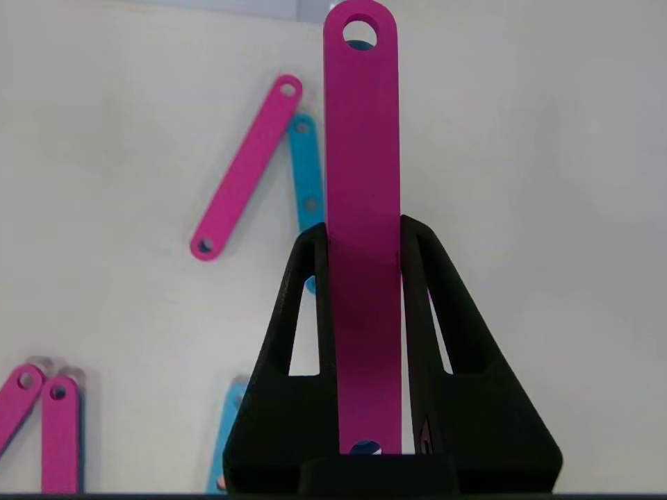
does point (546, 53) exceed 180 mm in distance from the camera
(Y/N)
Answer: Y
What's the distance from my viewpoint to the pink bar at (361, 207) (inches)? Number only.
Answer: 4.9
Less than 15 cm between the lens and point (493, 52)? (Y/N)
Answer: N
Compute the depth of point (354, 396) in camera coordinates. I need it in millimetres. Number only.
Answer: 130
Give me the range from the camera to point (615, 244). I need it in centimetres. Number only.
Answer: 31.7
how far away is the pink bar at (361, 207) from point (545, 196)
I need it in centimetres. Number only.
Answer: 23.7
